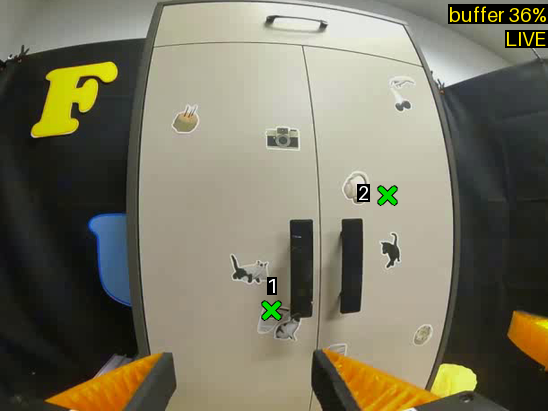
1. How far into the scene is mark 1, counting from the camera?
15.2in
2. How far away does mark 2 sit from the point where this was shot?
16.9in
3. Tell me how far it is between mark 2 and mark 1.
10.4in
